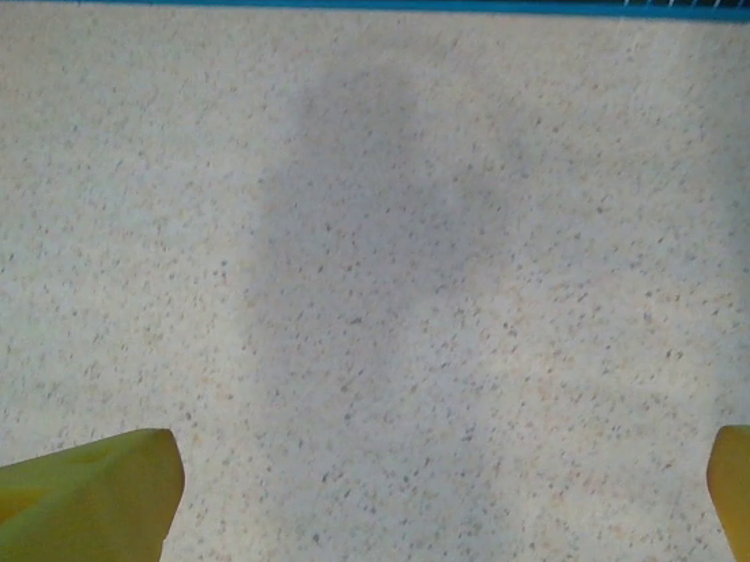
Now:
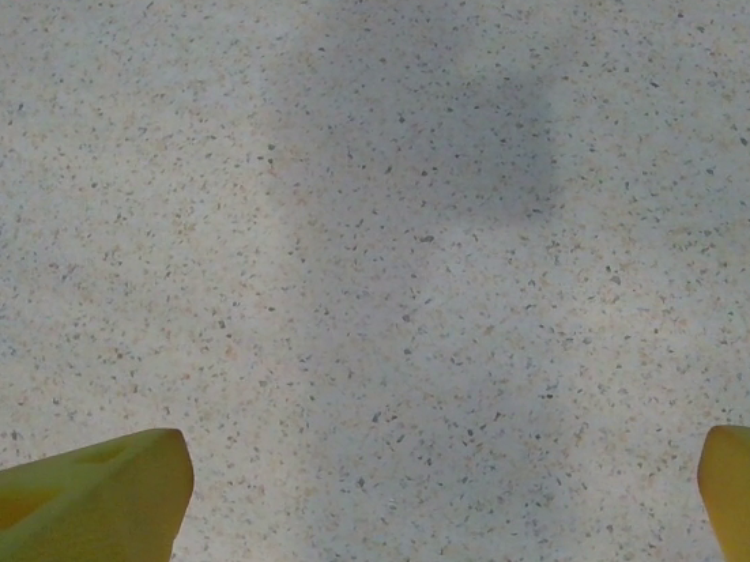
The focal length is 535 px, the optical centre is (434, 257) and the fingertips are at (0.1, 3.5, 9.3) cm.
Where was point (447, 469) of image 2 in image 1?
[389, 514]
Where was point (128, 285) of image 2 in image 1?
[106, 393]
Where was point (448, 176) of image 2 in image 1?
[369, 268]
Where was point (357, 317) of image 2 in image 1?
[303, 394]
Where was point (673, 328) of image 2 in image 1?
[563, 366]
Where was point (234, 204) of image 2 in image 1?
[195, 313]
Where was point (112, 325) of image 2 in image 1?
[92, 431]
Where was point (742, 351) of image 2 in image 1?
[621, 377]
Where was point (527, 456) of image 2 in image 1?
[456, 492]
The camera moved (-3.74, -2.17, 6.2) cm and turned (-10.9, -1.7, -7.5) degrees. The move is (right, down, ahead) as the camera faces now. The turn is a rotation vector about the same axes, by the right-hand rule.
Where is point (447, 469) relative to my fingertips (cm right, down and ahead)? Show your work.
In image 1: (389, 514)
Lens distortion: small
Corrected for the turn = (389, 514) rotated by (10.9, 1.7, 7.5) degrees = (383, 391)
Disparity in y = 391 - 469 = -78 px
Pixels from centre = 391 - 257 = 134 px
Depth = (focal length · move down - pixels from centre · move ahead) / disparity = (535 · (-2.17) - 134 · 6.2) / (-78) = (-1160.95 - 830.8) / (-78) = -1991.75 / (-78) = 25.5 cm
Right of the camera = (x - centre x) · depth / focal length = (447 - 434) · 25.5 / 535 = 0.6 cm
Down from the camera = (y - centre y) · depth / focal length = (469 - 257) · 25.5 / 535 = 10.1 cm
Offset = (right, down, depth) - fingertips = (0.6, 10.1, 25.5) - (0.1, 3.5, 9.3) = (0.5, 6.6, 16.2) cm
Between the fingers? no
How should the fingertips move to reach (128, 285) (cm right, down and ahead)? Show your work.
In image 1: (106, 393)
Lens distortion: small
Corrected for the turn = (106, 393) rotated by (10.9, 1.7, 7.5) degrees = (126, 247)
Disparity in y = 247 - 285 = -38 px
Pixels from centre = 247 - 257 = -10 px
Depth = (focal length · move down - pixels from centre · move ahead) / disparity = (535 · (-2.17) - (-10) · 6.2) / (-38) = (-1160.95 - (-62)) / (-38) = -1098.95 / (-38) = 28.9 cm
Right of the camera ≈ -16.7 cm
Down from the camera ≈ 1.5 cm
Offset = (right, down, depth) - fingertips = (-16.7, 1.5, 28.9) - (0.1, 3.5, 9.3) = (-16.8, -2.0, 19.6) cm
Between the fingers? no
